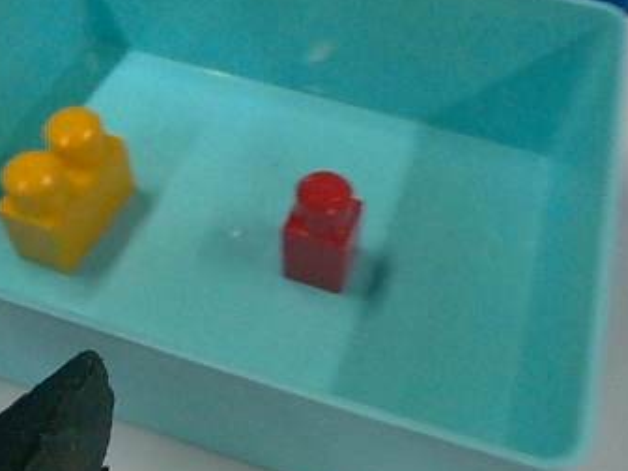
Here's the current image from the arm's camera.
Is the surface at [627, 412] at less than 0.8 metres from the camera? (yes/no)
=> Yes.
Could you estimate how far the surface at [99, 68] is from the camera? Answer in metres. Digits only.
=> 0.45
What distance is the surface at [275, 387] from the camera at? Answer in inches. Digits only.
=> 9
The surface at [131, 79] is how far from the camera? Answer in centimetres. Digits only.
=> 45
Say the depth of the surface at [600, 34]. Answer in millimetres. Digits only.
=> 356
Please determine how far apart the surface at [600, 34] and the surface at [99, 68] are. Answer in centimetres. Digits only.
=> 29
